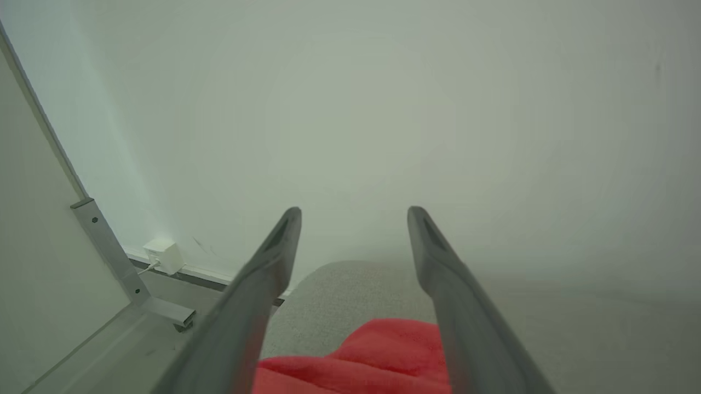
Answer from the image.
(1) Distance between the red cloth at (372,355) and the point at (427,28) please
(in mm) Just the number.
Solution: 396
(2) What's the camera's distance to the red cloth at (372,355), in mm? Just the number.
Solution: 211
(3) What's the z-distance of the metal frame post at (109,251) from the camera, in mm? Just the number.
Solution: 627
